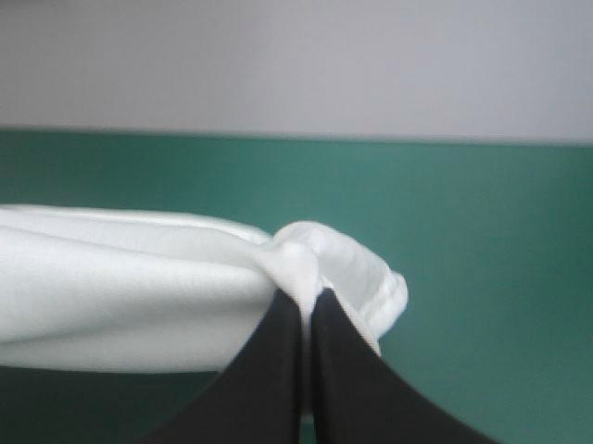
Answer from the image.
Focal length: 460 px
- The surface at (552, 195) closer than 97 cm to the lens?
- Yes.
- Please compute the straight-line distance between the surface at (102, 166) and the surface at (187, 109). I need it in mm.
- Just about 105 mm.
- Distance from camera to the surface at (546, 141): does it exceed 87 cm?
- No.
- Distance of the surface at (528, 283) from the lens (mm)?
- The depth is 372 mm.
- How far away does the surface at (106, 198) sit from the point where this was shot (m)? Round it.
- The surface at (106, 198) sits about 0.42 m away.
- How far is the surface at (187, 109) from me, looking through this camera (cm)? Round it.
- Looks like 48 cm.
